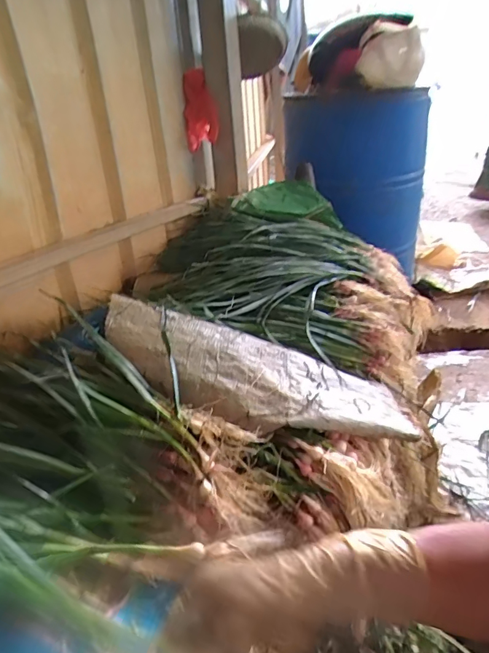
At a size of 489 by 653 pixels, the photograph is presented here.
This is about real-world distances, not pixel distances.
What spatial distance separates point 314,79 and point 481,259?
49.35 inches

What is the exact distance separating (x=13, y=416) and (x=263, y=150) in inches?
91.45

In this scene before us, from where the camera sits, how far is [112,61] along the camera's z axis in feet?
3.338

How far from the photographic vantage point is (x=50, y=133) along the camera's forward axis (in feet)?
2.804

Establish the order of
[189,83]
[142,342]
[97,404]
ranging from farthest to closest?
[189,83]
[142,342]
[97,404]

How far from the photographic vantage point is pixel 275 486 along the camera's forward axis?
0.527 metres

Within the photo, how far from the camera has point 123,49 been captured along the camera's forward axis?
1.061 m

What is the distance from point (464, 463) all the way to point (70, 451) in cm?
92.7

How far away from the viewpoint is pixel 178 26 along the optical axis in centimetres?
121.0

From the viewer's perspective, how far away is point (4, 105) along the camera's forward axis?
0.759 meters

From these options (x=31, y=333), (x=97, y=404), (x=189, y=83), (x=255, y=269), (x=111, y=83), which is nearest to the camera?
(x=97, y=404)

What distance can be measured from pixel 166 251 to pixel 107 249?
0.701ft

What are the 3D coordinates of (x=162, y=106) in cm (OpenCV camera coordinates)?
(-22.6, -60.8, 118.8)

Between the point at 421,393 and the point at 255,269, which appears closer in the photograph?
the point at 255,269

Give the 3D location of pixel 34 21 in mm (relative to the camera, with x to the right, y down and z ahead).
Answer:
(-399, -578, 816)

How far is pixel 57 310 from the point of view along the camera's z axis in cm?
81.8

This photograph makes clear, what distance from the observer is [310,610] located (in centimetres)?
27.7

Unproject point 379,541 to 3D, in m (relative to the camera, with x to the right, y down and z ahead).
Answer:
(0.096, 0.153, 0.307)

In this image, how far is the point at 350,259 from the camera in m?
1.011

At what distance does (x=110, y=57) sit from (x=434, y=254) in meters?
1.741

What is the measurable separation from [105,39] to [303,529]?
1.092 meters
